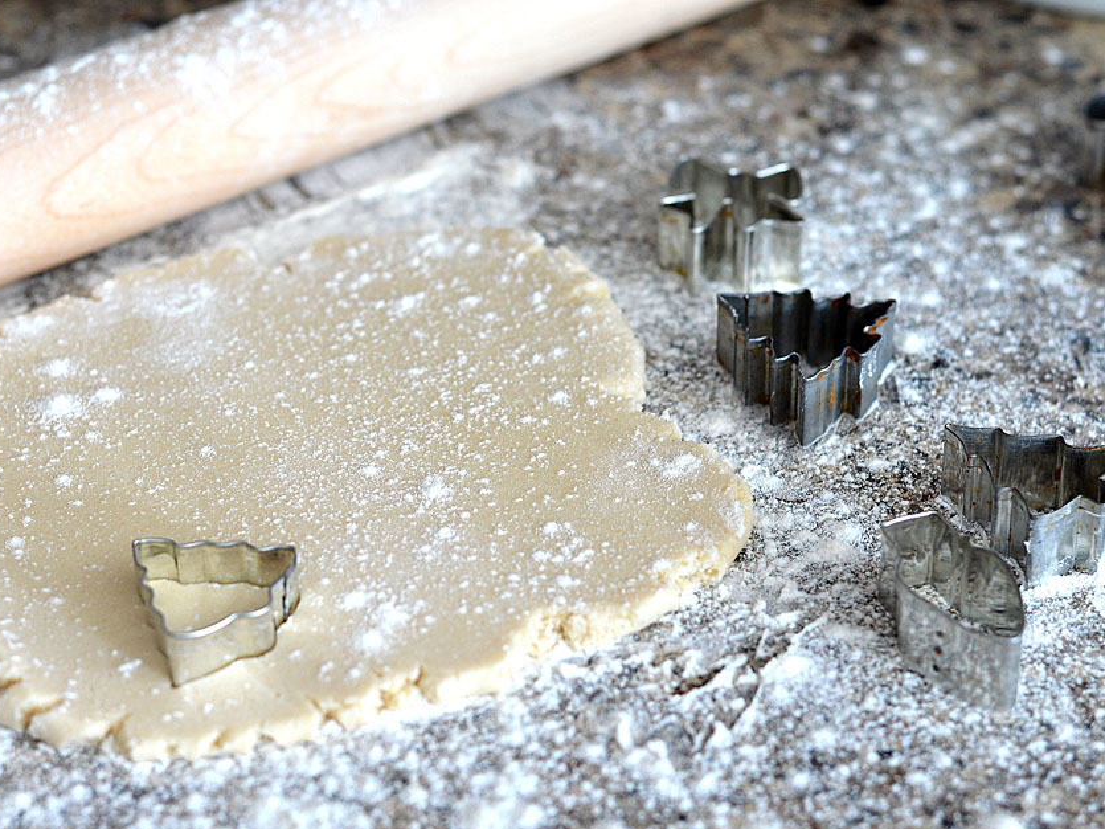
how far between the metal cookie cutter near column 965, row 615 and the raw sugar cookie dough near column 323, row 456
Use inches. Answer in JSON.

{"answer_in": 5.9}

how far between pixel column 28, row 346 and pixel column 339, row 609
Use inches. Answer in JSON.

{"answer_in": 5.3}

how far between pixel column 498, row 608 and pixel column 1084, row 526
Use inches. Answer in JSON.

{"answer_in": 5.1}

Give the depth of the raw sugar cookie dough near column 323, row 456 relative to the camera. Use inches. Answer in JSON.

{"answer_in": 17.8}

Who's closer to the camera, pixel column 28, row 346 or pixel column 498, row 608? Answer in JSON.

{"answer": "pixel column 498, row 608"}

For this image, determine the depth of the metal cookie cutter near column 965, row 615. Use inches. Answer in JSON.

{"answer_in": 16.6}

